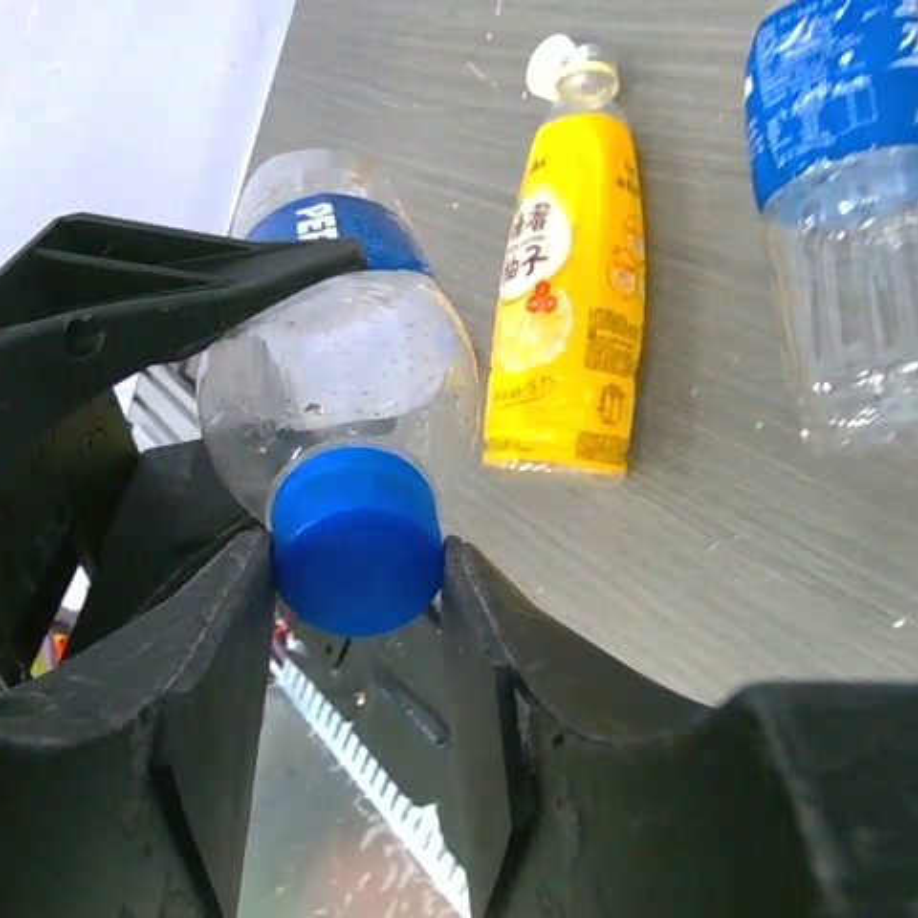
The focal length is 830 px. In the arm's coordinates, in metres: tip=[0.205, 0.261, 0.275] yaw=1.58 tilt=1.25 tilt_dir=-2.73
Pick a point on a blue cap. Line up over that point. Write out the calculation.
Blue cap: pixel (358, 549)
Where the gripper would land: (354, 554)
Gap right in the picture: about 0.007 m
Gap up in the picture: about 0.000 m
Picture right, in the arm's axes = (cos(yaw), sin(yaw)) = (cos(1.58), sin(1.58)) = (-0.009, 1.000)
Picture up, in the arm's axes = (-sin(yaw), cos(yaw)) = (-1.000, -0.009)
Move = gap right * picture right + gap up * picture up = 0.007 * (-0.009, 1.000) + 0.000 * (-1.000, -0.009) = (0.000, 0.007) m
Target = tip + move = (0.205, 0.261) + (0.000, 0.007) = (0.205, 0.268) m
Length of the move = sqrt(0.000^2 + 0.007^2) = 0.007 m
Lined up already (within 0.02 m)? 0.007 < 0.02, so yes
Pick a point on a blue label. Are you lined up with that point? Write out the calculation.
Blue label: pixel (848, 81)
Where the gripper would land: (354, 554)
Gap right in the picture: about 0.027 m
Gap up in the picture: about 0.173 m
Picture right, in the arm's axes = (cos(yaw), sin(yaw)) = (cos(1.58), sin(1.58)) = (-0.009, 1.000)
Picture up, in the arm's axes = (-sin(yaw), cos(yaw)) = (-1.000, -0.009)
Move = gap right * picture right + gap up * picture up = 0.027 * (-0.009, 1.000) + 0.173 * (-1.000, -0.009) = (-0.173, 0.025) m
Target = tip + move = (0.205, 0.261) + (-0.173, 0.025) = (0.032, 0.286) m
Length of the move = sqrt((-0.173)^2 + 0.025^2) = 0.175 m
Lined up (within 0.02 m)? 0.175 >= 0.02, so no
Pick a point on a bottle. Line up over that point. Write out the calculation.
Bottle: pixel (853, 132)
Where the gripper would land: (354, 554)
Gap right in the picture: about 0.026 m
Gap up in the picture: about 0.152 m
Picture right, in the arm's axes = (cos(yaw), sin(yaw)) = (cos(1.58), sin(1.58)) = (-0.009, 1.000)
Picture up, in the arm's axes = (-sin(yaw), cos(yaw)) = (-1.000, -0.009)
Move = gap right * picture right + gap up * picture up = 0.026 * (-0.009, 1.000) + 0.152 * (-1.000, -0.009) = (-0.152, 0.025) m
Target = tip + move = (0.205, 0.261) + (-0.152, 0.025) = (0.053, 0.286) m
Length of the move = sqrt((-0.152)^2 + 0.025^2) = 0.154 m
Lined up already (within 0.02 m)? 0.154 >= 0.02, so no
